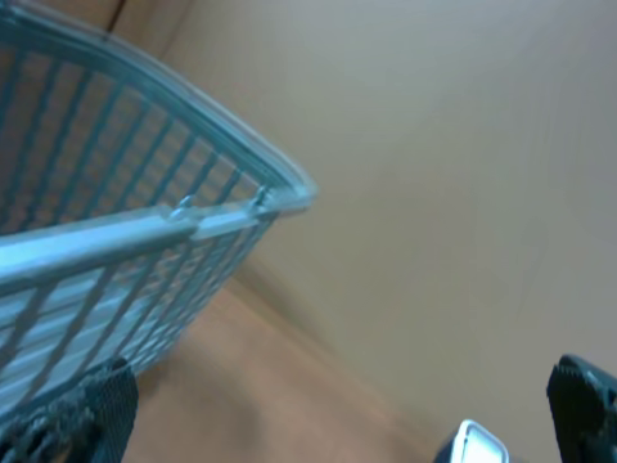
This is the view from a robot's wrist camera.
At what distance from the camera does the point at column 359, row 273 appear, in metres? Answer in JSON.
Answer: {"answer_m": 0.695}
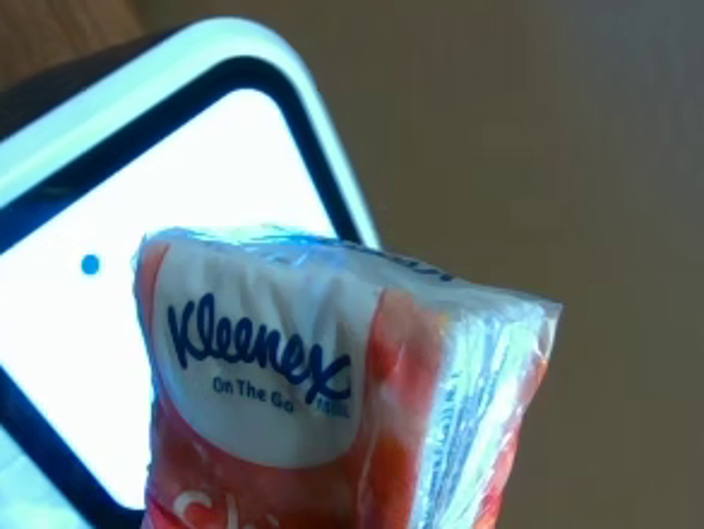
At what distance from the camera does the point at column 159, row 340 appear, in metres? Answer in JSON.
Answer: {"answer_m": 0.101}
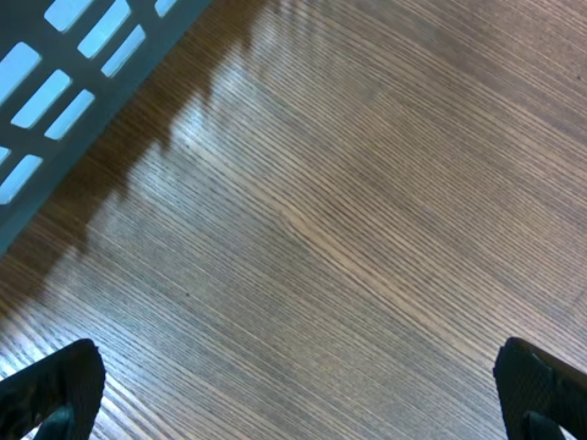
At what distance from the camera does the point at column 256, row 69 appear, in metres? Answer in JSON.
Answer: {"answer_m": 0.231}
